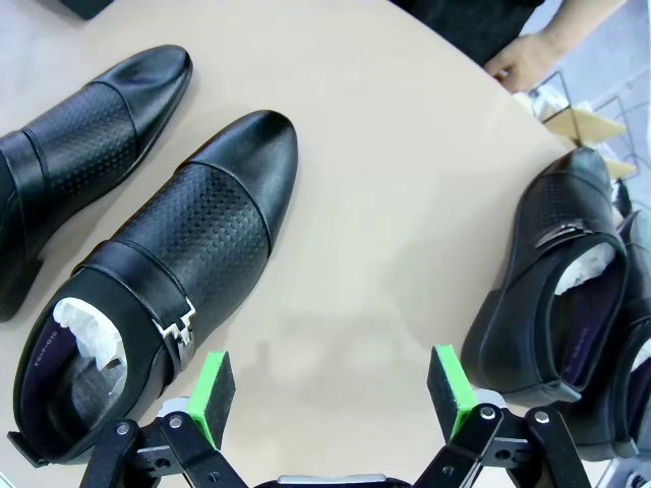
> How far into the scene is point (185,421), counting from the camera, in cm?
About 8.8 centimetres from the camera.
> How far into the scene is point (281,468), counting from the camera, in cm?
About 23.7 centimetres from the camera.
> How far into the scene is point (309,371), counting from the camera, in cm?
About 25.2 centimetres from the camera.
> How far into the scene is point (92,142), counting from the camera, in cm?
About 19.5 centimetres from the camera.
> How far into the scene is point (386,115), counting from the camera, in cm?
About 29.3 centimetres from the camera.
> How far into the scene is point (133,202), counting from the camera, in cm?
About 25.1 centimetres from the camera.
